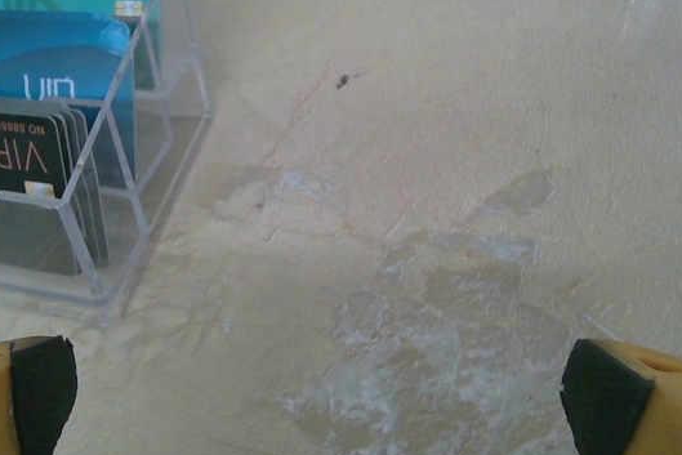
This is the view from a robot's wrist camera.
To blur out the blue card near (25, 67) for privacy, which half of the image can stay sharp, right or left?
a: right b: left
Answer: a
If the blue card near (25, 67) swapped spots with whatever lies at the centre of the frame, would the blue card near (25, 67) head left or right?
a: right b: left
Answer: a
